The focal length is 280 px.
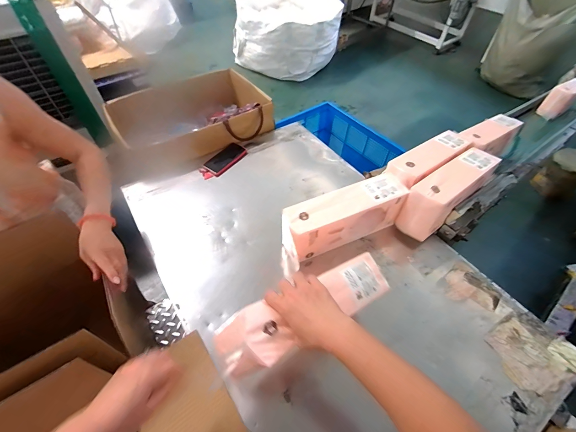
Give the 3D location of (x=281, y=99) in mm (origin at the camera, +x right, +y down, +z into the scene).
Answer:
(-65, -1089, 2621)

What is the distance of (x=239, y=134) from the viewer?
3.509 ft

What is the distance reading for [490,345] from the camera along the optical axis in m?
0.637

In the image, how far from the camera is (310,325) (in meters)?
0.408

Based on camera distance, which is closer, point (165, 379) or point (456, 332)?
point (165, 379)

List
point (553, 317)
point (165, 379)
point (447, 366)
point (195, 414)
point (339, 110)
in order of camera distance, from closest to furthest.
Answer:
point (165, 379) < point (195, 414) < point (447, 366) < point (553, 317) < point (339, 110)

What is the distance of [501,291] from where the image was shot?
722 millimetres

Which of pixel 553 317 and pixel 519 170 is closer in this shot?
pixel 519 170

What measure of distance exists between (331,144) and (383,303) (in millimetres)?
1365

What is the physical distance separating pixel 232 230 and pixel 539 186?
2.225m

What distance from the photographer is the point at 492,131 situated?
0.971 m

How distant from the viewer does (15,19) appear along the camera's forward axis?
1127 millimetres

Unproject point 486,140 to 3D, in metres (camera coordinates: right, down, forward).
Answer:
(0.643, -0.244, 0.913)

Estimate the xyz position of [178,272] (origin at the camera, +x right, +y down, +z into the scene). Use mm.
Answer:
(-287, 149, 740)

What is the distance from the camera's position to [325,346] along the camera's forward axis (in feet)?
1.285

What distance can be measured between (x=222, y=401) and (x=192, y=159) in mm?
720

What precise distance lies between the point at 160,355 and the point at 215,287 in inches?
11.01

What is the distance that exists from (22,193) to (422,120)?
2460 mm

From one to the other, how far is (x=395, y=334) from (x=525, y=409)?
274 millimetres

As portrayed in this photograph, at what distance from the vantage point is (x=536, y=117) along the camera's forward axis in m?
1.453

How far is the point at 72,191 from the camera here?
2.746 ft

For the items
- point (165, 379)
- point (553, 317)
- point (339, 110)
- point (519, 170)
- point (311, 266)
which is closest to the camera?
point (165, 379)

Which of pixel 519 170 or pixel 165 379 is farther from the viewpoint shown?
pixel 519 170
